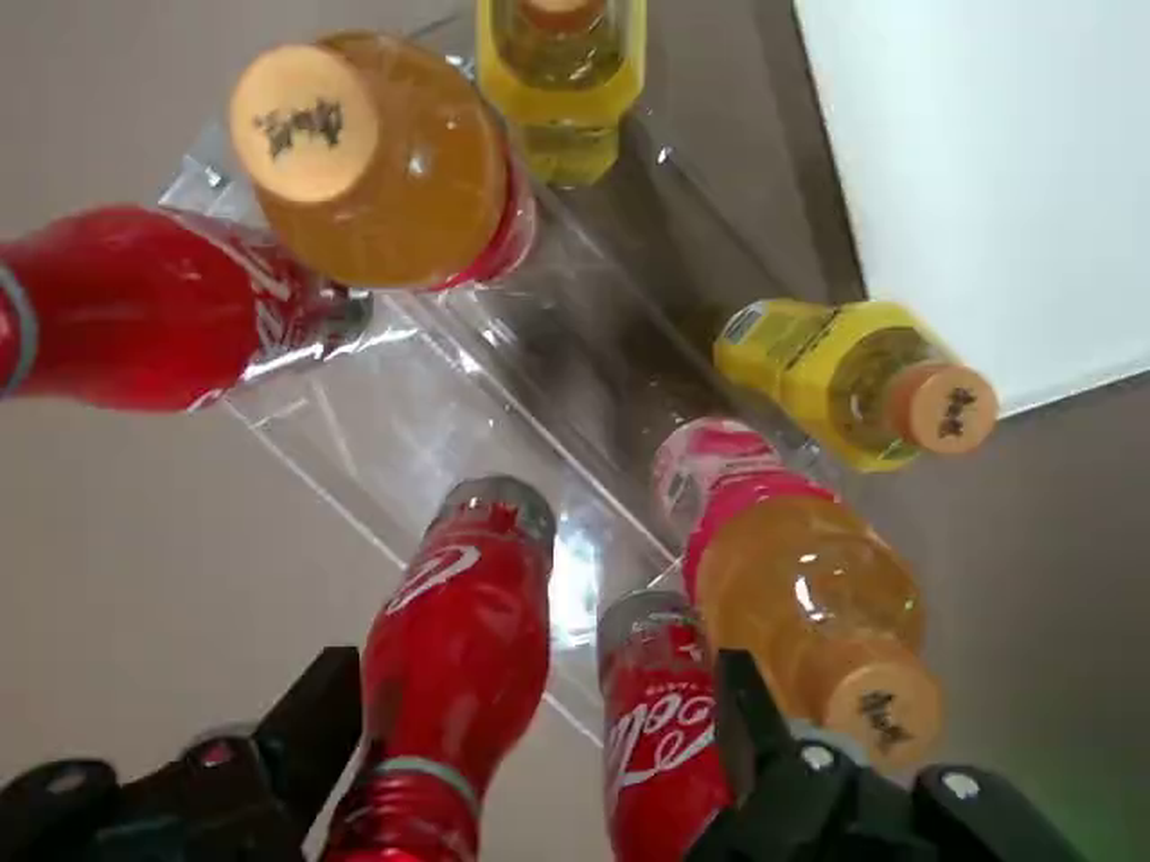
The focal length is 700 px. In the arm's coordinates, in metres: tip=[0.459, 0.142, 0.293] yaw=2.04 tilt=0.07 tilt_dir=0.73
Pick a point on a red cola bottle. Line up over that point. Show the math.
Red cola bottle: pixel (133, 306)
Going straight down, the gripper lands at: (565, 432)
Gap right in the image ≈ -0.082 m
Gap up in the image ≈ 0.080 m
Image right, in the arm's axes = (cos(yaw), sin(yaw)) = (cos(2.04), sin(2.04)) = (-0.452, 0.892)
Image up, in the arm's axes = (-sin(yaw), cos(yaw)) = (-0.892, -0.452)
Move = gap right × image right + gap up × image up = -0.082 × (-0.452, 0.892) + 0.080 × (-0.892, -0.452) = (-0.034, -0.109) m
Goal = tip + move = (0.459, 0.142) + (-0.034, -0.109) = (0.425, 0.033) m
Length of the move = √((-0.034)² + (-0.109)²) = 0.114 m
Lined up to begin with (within 0.02 m)? 0.114 ≥ 0.02, so no
